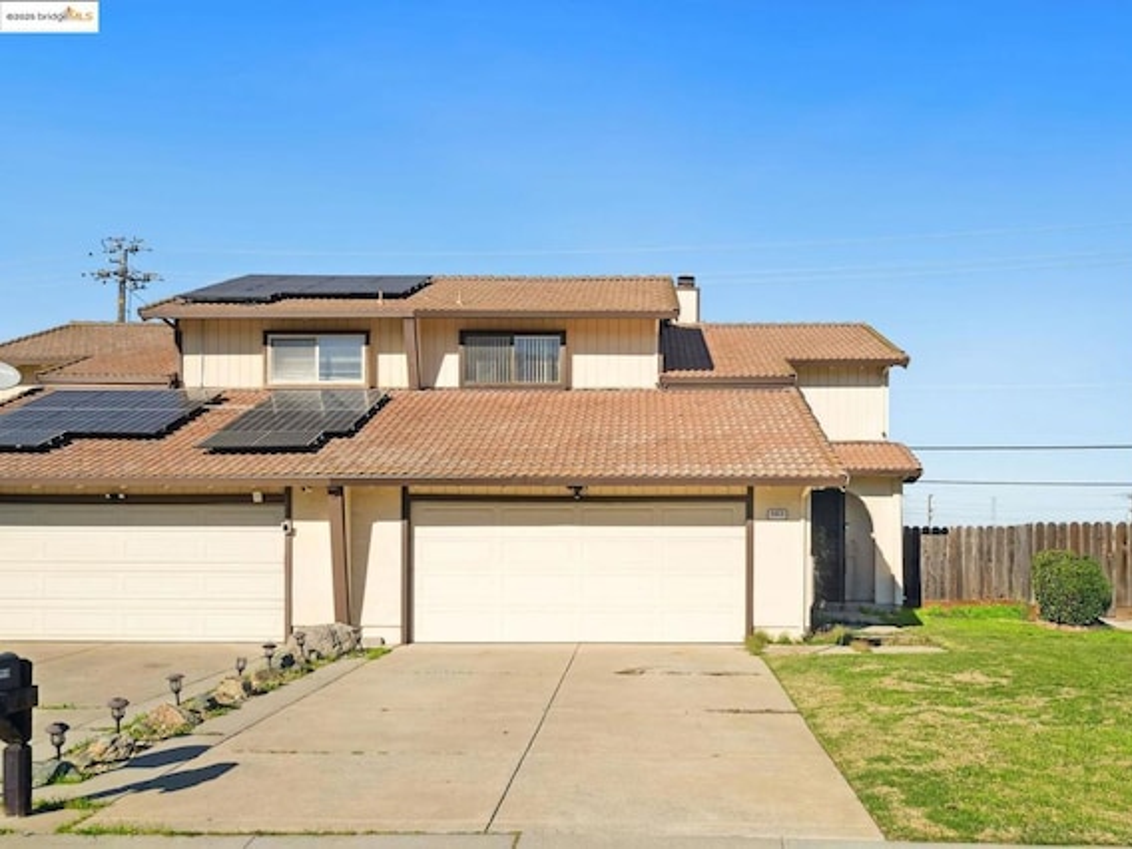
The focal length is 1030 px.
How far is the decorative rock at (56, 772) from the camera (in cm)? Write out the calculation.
Endpoints: (33, 778), (76, 767)
Physical size: about 35.0 cm
Size in the image = sqrt((76 - 33)^2 + (778 - 767)^2) = 44 px
Depth = focal length * physical size / size in the image = 1030 * 35.0 / 44 = 819.3 cm
